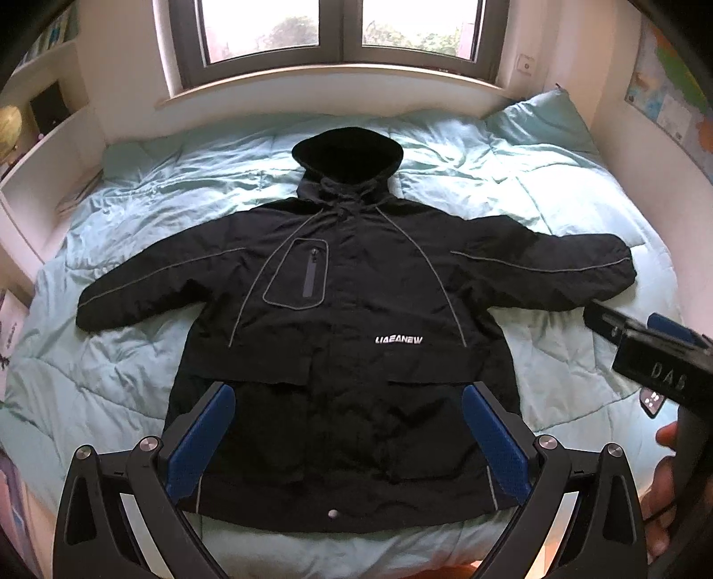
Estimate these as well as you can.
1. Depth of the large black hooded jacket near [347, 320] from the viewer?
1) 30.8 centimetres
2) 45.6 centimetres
2
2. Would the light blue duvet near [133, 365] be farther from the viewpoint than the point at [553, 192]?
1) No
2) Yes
1
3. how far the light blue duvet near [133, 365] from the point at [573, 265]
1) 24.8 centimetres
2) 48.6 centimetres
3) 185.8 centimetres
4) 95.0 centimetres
4
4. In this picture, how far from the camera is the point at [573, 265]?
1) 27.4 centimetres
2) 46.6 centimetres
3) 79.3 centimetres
2
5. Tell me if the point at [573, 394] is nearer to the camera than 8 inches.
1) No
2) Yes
1
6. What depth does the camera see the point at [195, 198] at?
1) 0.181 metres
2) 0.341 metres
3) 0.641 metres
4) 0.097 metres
3
